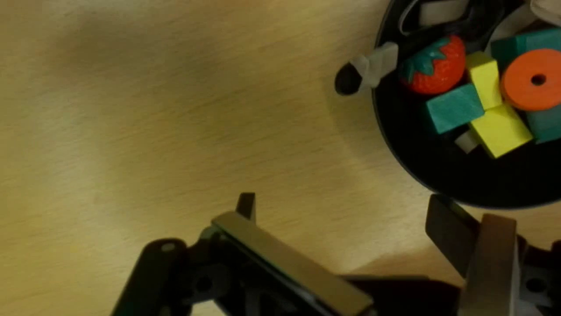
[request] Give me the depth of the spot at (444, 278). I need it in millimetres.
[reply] Maybe 296 millimetres.
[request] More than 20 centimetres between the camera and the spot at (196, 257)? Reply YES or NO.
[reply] NO
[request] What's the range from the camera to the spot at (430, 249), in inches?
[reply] It's about 11.4 inches away.
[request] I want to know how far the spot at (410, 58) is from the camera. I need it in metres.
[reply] 0.212 metres or so.
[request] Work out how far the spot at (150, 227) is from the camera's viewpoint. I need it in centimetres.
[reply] Close to 30.6 centimetres.
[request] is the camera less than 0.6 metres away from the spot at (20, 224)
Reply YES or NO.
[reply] YES
